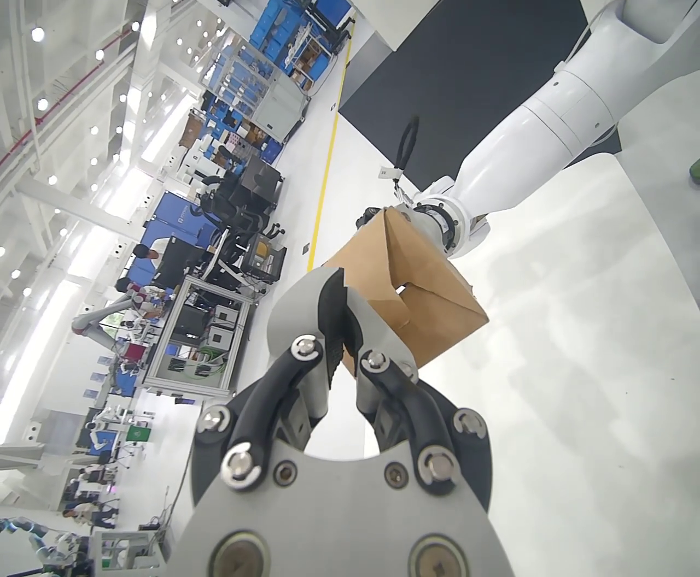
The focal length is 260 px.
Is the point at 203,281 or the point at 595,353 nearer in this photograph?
the point at 595,353

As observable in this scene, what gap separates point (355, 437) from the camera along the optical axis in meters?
1.492

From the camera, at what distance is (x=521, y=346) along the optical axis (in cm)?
44.1

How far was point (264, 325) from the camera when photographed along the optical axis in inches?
117.09

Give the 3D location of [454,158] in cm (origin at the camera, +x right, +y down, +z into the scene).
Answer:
(46.8, -55.1, 105.7)

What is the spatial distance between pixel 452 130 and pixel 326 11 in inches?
287.48

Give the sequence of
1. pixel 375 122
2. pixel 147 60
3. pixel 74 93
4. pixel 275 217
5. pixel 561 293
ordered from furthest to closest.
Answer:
pixel 147 60 → pixel 74 93 → pixel 275 217 → pixel 375 122 → pixel 561 293

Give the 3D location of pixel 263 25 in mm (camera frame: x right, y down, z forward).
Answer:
(-1739, -5938, 5419)

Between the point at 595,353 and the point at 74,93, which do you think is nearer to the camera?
the point at 595,353

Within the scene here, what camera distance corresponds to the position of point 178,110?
6962 millimetres

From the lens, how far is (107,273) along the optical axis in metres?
6.400

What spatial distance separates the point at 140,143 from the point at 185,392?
7857mm

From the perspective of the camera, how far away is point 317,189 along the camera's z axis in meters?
3.279

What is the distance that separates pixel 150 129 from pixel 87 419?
7743 millimetres

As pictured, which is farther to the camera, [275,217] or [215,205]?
[275,217]

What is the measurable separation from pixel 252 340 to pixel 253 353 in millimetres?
200

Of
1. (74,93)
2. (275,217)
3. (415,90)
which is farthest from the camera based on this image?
(74,93)

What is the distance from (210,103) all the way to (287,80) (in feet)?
8.452

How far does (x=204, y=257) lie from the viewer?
9.957 ft

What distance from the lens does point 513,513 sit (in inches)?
14.27

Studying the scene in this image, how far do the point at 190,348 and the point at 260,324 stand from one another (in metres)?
1.072

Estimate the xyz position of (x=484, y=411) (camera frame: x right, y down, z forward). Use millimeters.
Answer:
(252, 210, 449)

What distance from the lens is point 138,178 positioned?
7.173m
